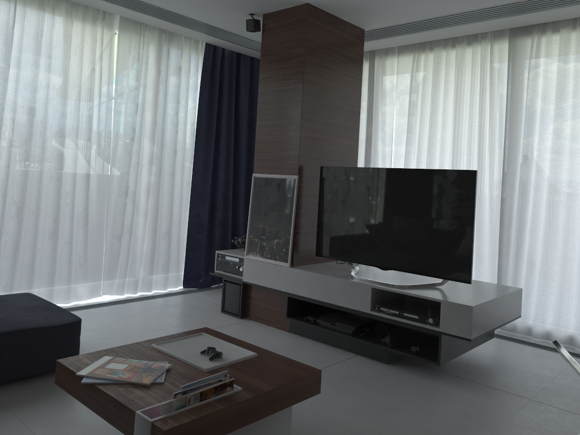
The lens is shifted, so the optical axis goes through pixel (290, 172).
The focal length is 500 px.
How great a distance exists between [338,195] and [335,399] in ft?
4.97

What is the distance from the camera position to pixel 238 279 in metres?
4.18

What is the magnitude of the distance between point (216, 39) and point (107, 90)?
1.23 meters

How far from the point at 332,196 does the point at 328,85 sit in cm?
94

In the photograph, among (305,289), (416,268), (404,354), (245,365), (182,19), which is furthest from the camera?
(182,19)

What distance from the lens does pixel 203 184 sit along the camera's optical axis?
526 cm

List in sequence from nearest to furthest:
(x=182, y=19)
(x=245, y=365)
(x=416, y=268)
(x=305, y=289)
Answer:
(x=245, y=365)
(x=416, y=268)
(x=305, y=289)
(x=182, y=19)

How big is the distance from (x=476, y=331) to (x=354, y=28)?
2.67m

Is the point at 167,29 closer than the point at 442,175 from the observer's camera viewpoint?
No

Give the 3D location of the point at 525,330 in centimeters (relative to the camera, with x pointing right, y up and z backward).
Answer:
(193, -129, -410)

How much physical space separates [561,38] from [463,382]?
109 inches

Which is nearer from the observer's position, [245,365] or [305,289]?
[245,365]

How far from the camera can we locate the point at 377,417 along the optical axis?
2.50m

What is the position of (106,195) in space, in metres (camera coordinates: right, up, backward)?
(-1.64, -0.20, -4.49)

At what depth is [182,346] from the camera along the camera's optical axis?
236 cm

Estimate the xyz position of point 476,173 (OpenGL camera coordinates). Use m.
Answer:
(1.15, 0.00, -3.08)

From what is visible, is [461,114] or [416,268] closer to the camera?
[416,268]

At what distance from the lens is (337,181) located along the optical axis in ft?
12.4

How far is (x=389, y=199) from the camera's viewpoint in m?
3.48

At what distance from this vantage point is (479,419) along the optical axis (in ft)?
8.33

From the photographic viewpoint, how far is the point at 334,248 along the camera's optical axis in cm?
378

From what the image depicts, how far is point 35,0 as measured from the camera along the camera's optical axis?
13.1 ft

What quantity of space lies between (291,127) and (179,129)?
1.63 m
